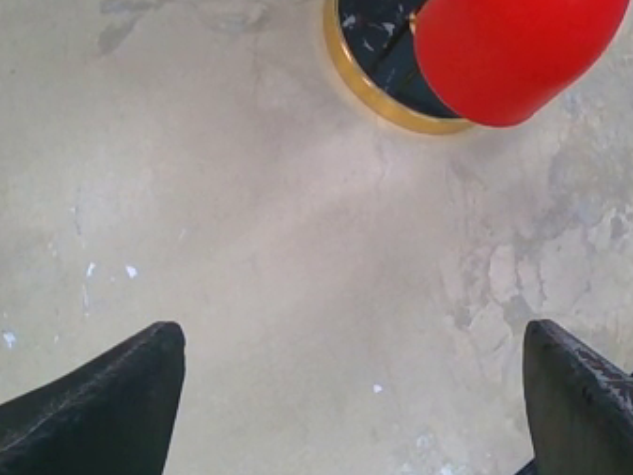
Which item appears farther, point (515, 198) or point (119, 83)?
point (515, 198)

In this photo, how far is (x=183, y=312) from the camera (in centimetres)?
43.5

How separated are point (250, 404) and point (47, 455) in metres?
0.346

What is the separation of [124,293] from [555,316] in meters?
0.298

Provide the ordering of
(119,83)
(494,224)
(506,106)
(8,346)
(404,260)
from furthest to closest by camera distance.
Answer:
1. (494,224)
2. (404,260)
3. (119,83)
4. (8,346)
5. (506,106)

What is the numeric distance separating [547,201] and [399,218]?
0.431ft

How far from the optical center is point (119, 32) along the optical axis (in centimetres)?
47.4

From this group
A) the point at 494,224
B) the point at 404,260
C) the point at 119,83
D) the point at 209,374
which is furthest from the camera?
the point at 494,224

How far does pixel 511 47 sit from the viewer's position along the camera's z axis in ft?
1.067

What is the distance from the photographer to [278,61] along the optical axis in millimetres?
506

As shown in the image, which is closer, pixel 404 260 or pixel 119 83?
pixel 119 83

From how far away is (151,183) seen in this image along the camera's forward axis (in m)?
0.452

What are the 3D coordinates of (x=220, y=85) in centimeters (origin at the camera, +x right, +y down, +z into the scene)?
(-6.2, -10.0, 48.6)

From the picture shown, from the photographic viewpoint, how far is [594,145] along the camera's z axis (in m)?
0.584

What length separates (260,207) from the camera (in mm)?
470

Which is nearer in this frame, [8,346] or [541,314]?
[8,346]

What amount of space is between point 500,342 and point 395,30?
9.24 inches

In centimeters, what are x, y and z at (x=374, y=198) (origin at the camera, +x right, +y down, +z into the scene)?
(4.1, -2.7, 49.9)

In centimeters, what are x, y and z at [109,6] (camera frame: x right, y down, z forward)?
(-13.1, -14.8, 47.7)

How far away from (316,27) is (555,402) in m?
0.444

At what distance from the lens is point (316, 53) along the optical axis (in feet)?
1.702

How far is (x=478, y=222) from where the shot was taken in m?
0.522

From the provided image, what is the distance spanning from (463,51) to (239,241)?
188 millimetres
